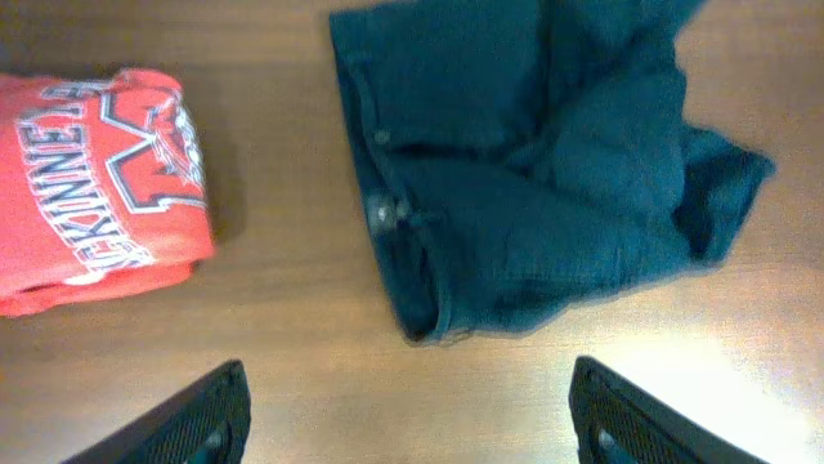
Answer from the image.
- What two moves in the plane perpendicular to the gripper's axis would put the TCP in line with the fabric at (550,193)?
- right 5.5 in and down 3.2 in
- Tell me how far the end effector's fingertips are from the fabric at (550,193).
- approximately 14.5 in
